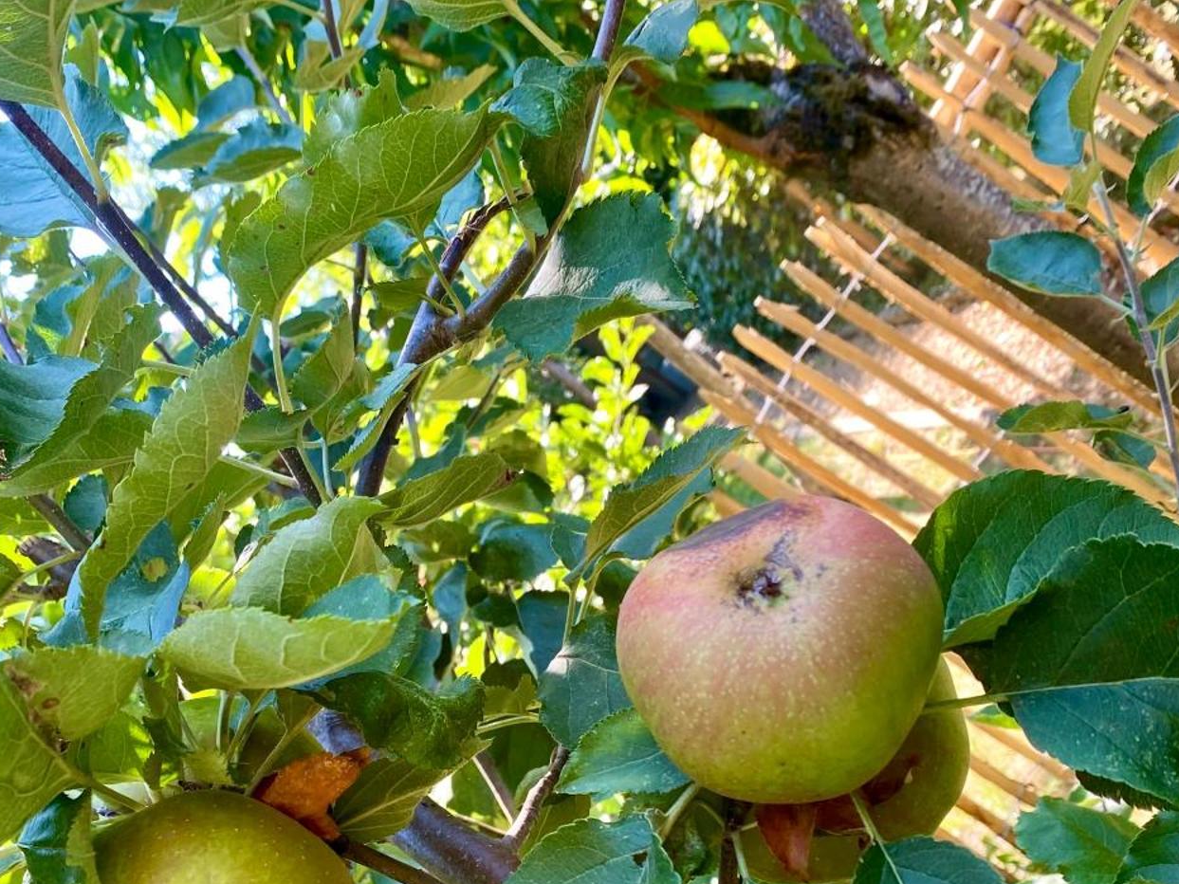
what is distance of the wooden slat at column 977, row 384 to the camera
Answer: The wooden slat at column 977, row 384 is at a depth of 1.41 m.
